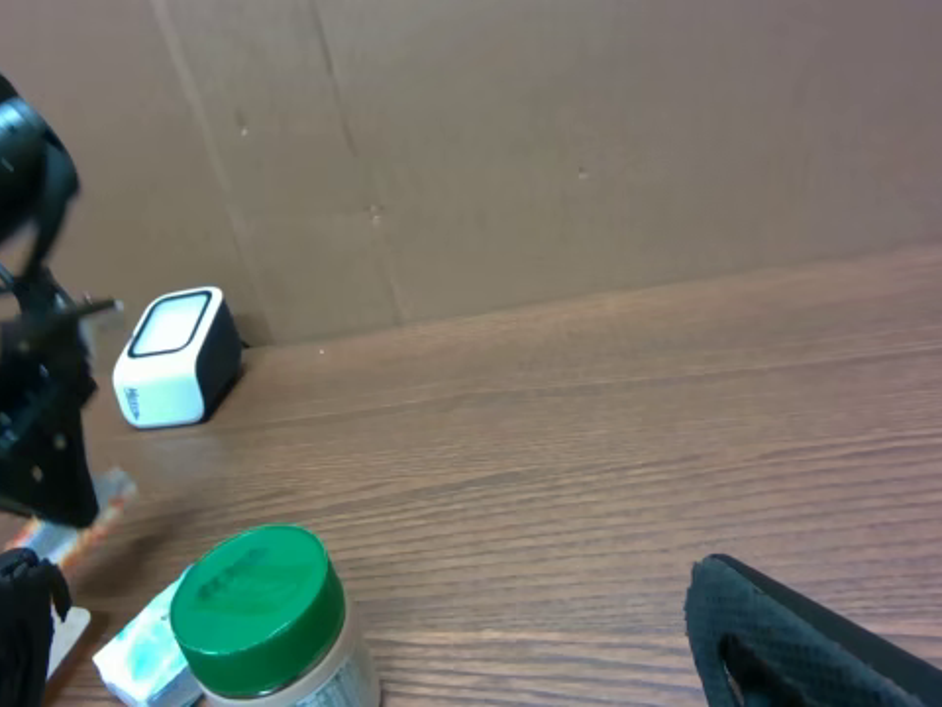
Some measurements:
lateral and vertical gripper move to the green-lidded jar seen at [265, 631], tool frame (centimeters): left by 4.3, then down by 11.5
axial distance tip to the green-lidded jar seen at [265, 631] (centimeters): 9.3
